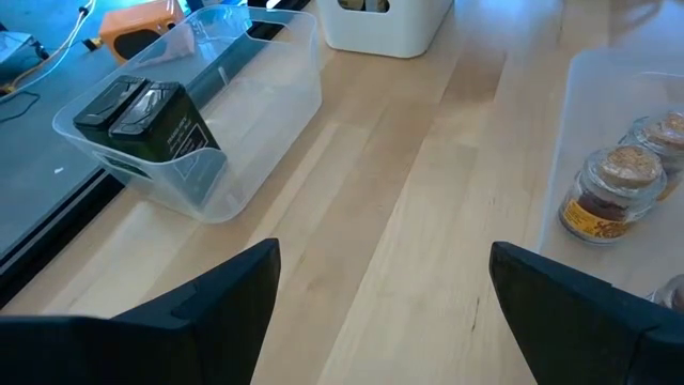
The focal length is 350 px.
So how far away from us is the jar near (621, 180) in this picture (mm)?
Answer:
187 mm.
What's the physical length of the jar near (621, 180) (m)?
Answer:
0.065 m.
